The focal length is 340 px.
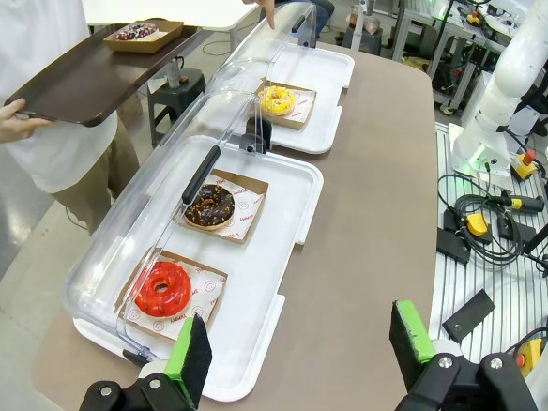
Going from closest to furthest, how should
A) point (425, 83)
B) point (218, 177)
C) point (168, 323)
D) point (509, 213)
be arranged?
1. point (168, 323)
2. point (218, 177)
3. point (509, 213)
4. point (425, 83)

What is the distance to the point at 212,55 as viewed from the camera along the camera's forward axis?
2.573 metres

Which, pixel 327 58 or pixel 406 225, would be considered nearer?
pixel 406 225

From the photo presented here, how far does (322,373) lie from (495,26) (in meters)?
2.630

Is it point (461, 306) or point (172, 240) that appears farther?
point (461, 306)

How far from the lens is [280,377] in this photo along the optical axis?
45.8cm

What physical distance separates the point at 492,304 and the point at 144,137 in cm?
192.9

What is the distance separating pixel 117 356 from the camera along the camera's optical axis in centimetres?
46.9

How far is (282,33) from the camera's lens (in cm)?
75.2

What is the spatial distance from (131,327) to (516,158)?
126.7cm

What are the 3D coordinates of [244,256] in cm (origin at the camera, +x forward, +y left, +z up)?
(56.7, 5.0, -8.6)

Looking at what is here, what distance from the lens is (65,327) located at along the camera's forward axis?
478mm

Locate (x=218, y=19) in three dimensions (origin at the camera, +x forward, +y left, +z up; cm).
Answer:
(119.5, 21.3, 73.6)

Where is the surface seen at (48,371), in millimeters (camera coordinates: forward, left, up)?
(427, 372, -272)

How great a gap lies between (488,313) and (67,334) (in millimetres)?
891

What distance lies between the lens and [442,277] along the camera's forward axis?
752mm

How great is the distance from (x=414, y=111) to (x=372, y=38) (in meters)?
1.861

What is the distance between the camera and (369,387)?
0.470 m

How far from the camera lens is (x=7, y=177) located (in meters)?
1.624

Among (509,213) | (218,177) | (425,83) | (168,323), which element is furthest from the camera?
(425,83)

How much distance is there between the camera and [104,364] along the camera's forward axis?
45.8cm

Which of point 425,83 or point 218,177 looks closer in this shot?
point 218,177

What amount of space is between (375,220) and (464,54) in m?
2.420
